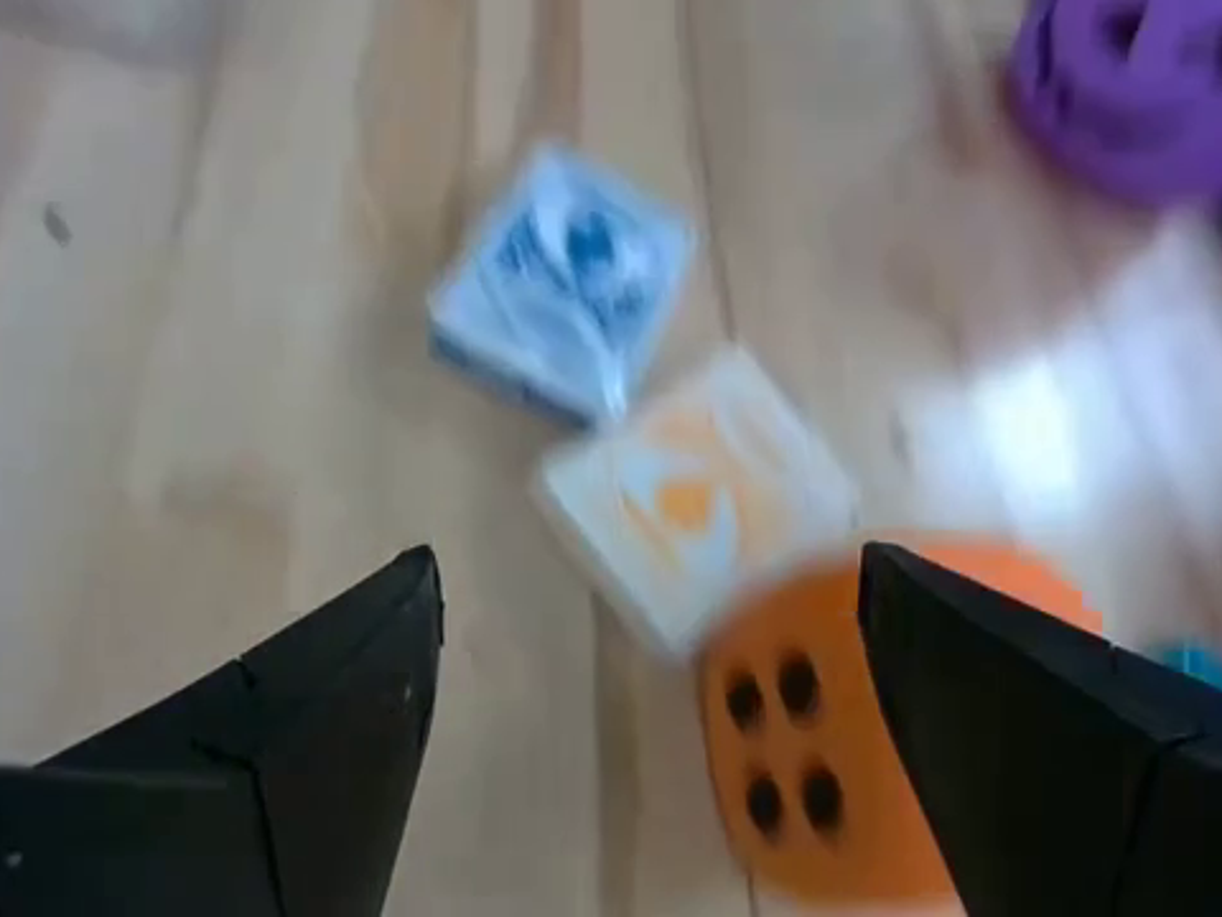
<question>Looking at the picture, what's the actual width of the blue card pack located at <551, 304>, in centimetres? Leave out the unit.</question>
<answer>6.9</answer>
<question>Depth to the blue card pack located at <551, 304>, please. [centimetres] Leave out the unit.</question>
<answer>26.6</answer>
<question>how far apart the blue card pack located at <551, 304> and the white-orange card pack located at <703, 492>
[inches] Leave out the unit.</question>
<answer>3.0</answer>
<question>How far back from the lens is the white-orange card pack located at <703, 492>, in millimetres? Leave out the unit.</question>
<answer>255</answer>
